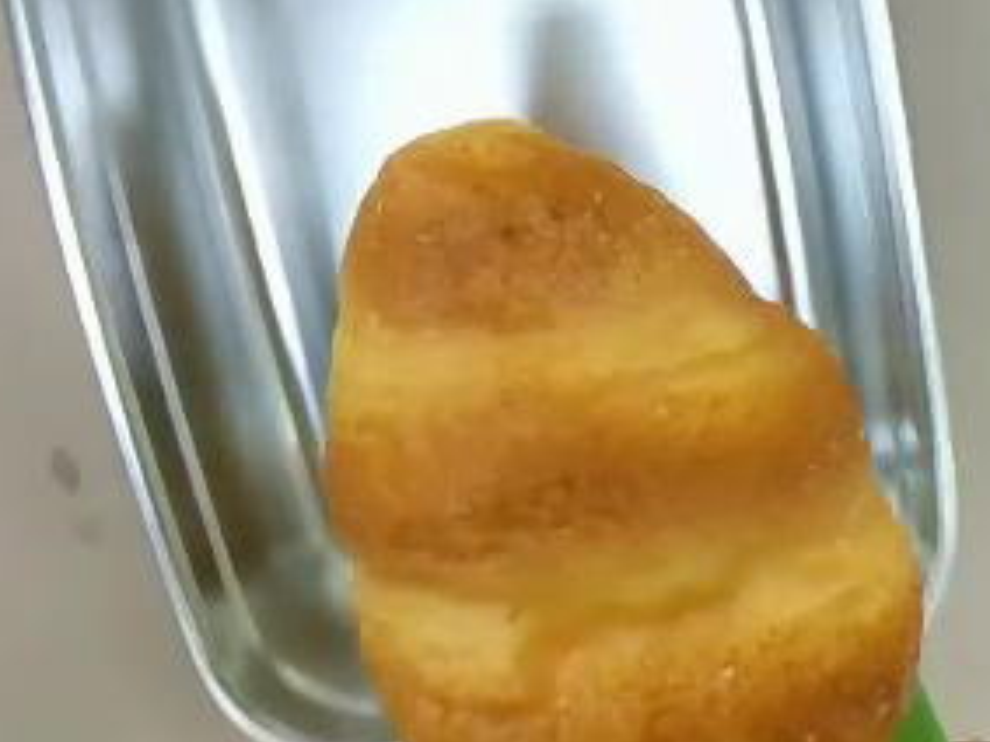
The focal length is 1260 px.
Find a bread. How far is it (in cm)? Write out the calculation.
Pixel: (620, 530)
Edge pixels: (384, 702), (905, 537)
Size in the image = √((905 - 384)² + (702 - 537)²) = 547 px
True size ≈ 4.7 cm
Distance from the camera = focal length · true size / size in the image = 1260 · 4.7 / 547 = 10.8 cm
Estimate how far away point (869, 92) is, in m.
0.197
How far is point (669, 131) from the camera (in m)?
0.223
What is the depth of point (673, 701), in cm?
9.8
